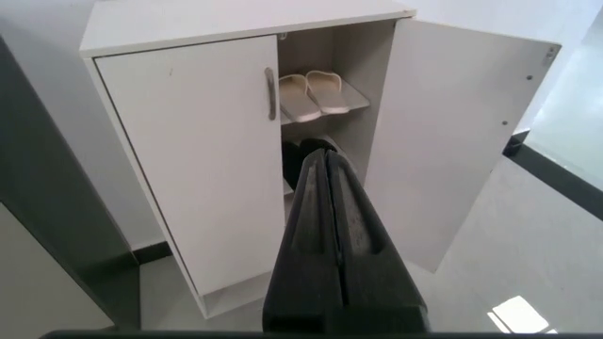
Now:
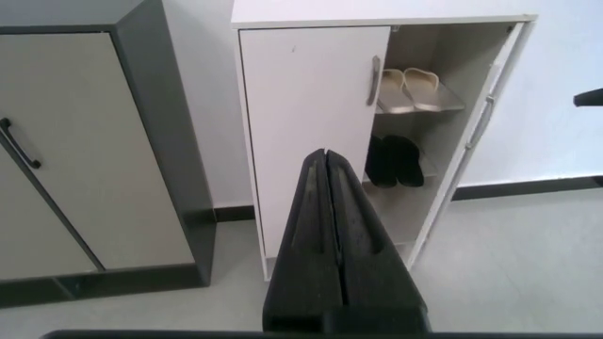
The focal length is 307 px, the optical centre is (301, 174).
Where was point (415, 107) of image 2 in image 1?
[322, 112]
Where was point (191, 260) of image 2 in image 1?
[109, 323]
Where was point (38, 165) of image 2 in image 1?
out of view
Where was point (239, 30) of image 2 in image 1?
[94, 58]
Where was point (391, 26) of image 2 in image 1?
[277, 35]
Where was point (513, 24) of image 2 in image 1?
[396, 20]
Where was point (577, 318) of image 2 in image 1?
[498, 274]
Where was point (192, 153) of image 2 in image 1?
[87, 199]
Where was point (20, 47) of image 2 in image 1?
out of view
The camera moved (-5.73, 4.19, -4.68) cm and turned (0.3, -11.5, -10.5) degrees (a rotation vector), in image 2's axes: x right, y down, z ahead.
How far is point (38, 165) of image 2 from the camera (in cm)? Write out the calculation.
Same point in image 1: out of view, so can't triangulate
Depth: about 60.1 cm
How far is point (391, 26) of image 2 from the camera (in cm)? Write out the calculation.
Same point in image 1: (277, 35)
Lens distortion: small
Without the rotation = (277, 35) rotated by (-0.3, 11.5, 10.5) degrees = (364, 39)
Parallax in x = 364 - 391 = -27 px
Pixels from centre = 364 - 301 = 63 px
Depth = (focal length * move right - pixels from centre * move ahead) / parallax = (307 * (-5.73) - 63 * (-4.68)) / (-27) = (-1759.11 - (-294.84)) / (-27) = -1464.27 / (-27) = 54.2 cm
